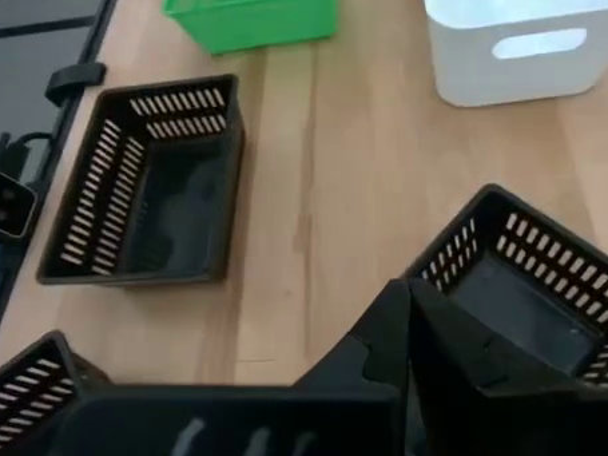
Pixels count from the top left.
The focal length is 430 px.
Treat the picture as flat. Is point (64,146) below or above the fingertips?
above
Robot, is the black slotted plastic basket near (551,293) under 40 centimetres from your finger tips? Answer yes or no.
yes
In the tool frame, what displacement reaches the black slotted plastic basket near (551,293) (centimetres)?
9.8 centimetres right / 7.2 centimetres down / 12.5 centimetres forward
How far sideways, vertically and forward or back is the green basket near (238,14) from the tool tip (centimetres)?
11.4 centimetres left / 9.1 centimetres up / 29.4 centimetres forward
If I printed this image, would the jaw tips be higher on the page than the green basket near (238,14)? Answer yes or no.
no
